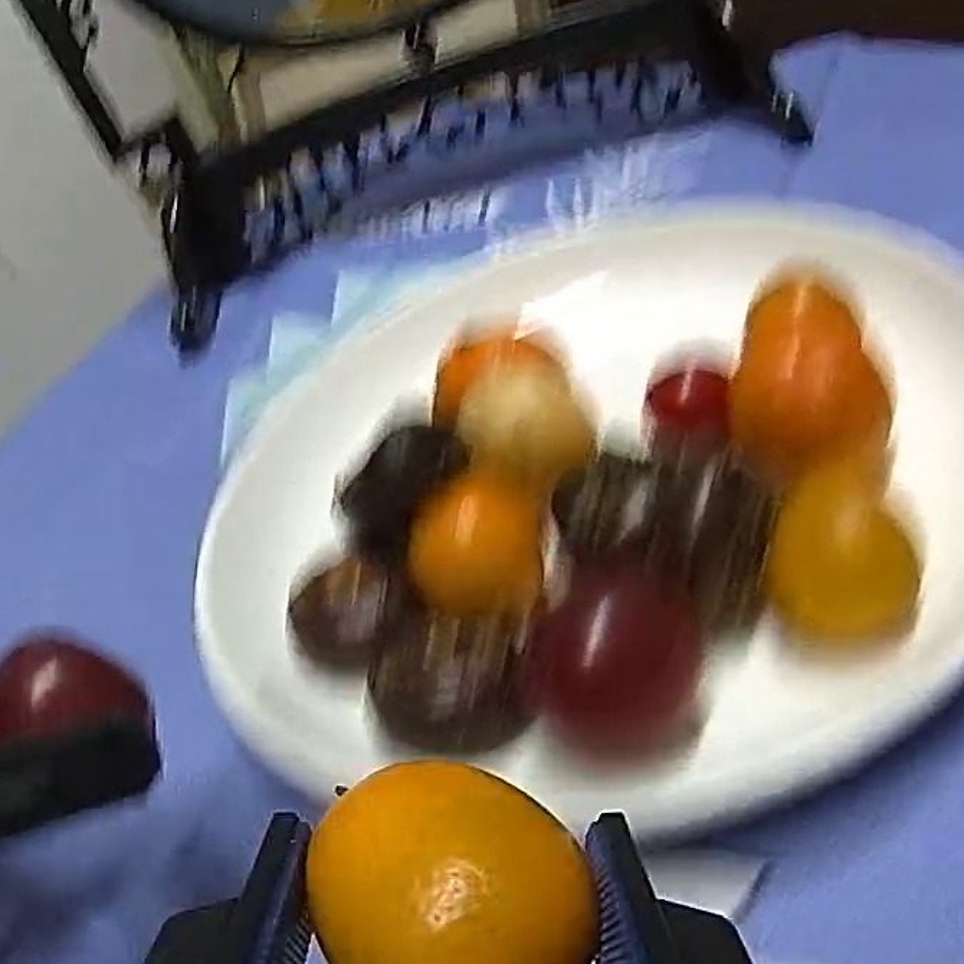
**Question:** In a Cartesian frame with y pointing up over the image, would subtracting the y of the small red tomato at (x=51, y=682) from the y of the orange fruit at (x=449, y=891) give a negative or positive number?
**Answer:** negative

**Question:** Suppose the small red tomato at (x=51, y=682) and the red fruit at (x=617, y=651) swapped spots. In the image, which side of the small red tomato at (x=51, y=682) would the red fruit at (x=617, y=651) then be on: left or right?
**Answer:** left

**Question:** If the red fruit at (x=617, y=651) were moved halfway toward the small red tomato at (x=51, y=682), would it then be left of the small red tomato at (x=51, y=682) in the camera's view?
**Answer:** no

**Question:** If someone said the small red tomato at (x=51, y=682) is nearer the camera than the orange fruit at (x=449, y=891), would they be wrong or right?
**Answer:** wrong

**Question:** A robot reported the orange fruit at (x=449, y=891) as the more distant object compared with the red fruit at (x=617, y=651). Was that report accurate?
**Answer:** no

